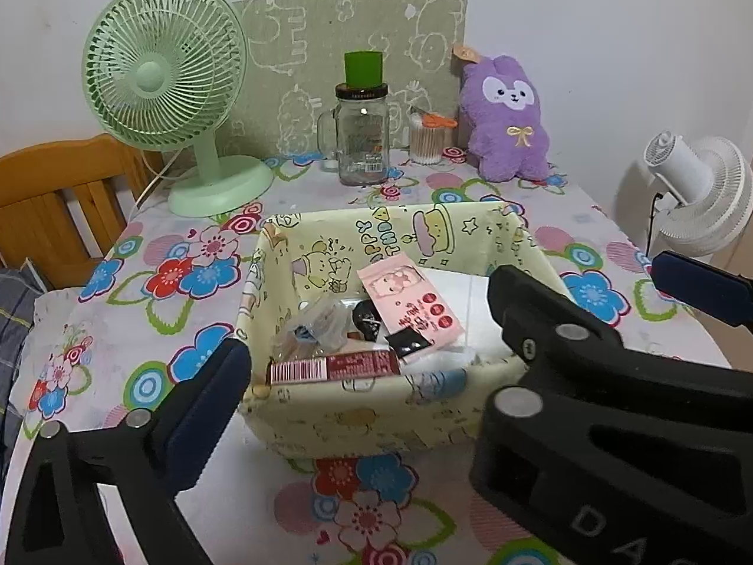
Q: If the camera were focused on the pink packet at (416, 299), would switching to the green cap at (364, 69) mean focusing farther away?
A: yes
Q: If you packed items into a bag while scanning the picture left to right, would the green desk fan at (168, 81) go in after the pink packet at (416, 299)?
A: no
Q: If some code reports x(the purple plush rabbit at (505, 117)) > x(the green cap at (364, 69)) for this photo, which way across the image, left or right, does its x-axis run?
A: right
Q: A curtain drawn across the picture starting from the left side would cover which first, the purple plush rabbit at (505, 117) or the green cap at (364, 69)?
A: the green cap
Q: Which vertical edge of the frame is not the closest one to the green desk fan at (168, 81), left or right?
A: right
